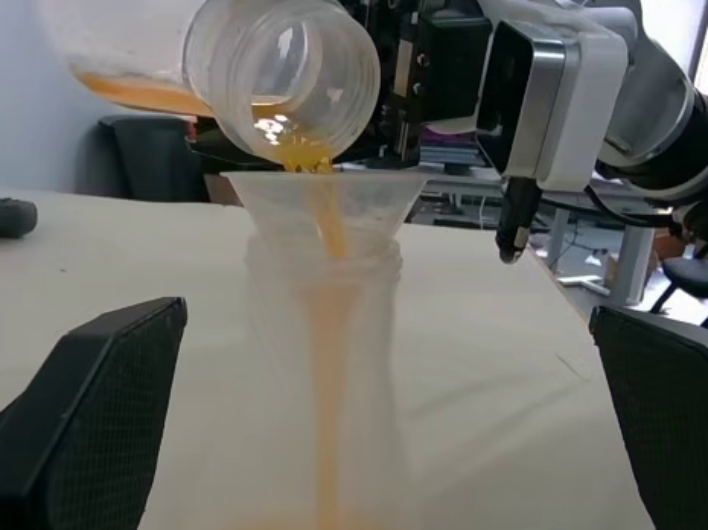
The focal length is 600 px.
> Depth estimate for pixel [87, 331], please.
78 millimetres
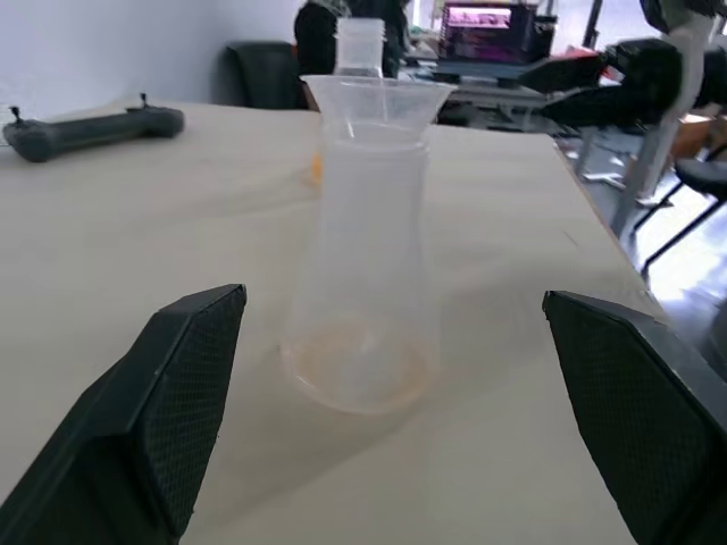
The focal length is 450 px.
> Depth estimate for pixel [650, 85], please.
304 millimetres
